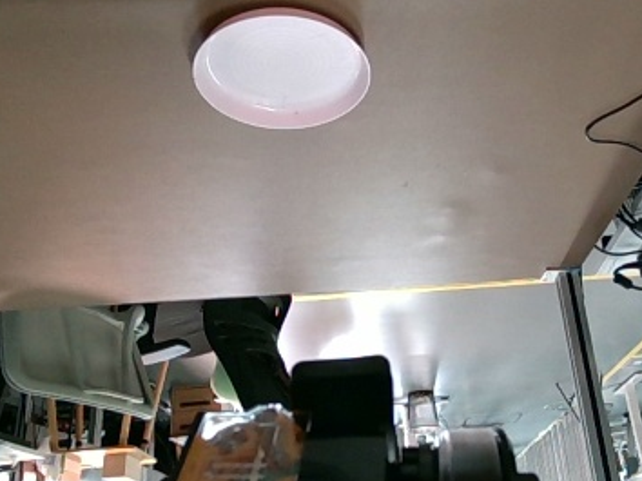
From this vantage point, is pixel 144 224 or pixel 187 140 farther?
pixel 144 224

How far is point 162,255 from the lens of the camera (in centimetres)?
120.0

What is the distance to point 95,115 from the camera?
0.839 meters

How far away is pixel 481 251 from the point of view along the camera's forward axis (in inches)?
48.91

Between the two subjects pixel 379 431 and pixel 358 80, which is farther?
pixel 358 80

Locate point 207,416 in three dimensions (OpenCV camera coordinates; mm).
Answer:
(-23, 36, 149)

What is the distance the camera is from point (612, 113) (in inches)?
33.83

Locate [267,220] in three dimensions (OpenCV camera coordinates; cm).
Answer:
(-8.0, -3.1, 110.1)

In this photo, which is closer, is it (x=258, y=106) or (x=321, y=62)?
(x=321, y=62)

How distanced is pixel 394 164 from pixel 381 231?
21.2 cm

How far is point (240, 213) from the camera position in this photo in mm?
1078

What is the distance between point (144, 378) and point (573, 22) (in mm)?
1469

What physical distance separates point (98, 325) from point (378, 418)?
68.55 inches

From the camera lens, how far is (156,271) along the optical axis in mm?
1264

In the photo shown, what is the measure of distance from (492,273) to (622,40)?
664 millimetres

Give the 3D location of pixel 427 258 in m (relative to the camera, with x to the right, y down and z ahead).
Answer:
(0.193, 0.033, 1.260)

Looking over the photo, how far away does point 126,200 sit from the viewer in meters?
1.024

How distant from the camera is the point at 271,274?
130.5 centimetres

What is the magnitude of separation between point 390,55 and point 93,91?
32.9 cm

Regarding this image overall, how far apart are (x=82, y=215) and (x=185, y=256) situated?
204mm

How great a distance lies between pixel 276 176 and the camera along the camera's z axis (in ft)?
3.211

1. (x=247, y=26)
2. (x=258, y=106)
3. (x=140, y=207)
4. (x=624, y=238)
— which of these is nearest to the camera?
(x=247, y=26)

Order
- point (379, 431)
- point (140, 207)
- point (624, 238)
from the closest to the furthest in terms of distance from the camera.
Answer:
point (379, 431) → point (140, 207) → point (624, 238)
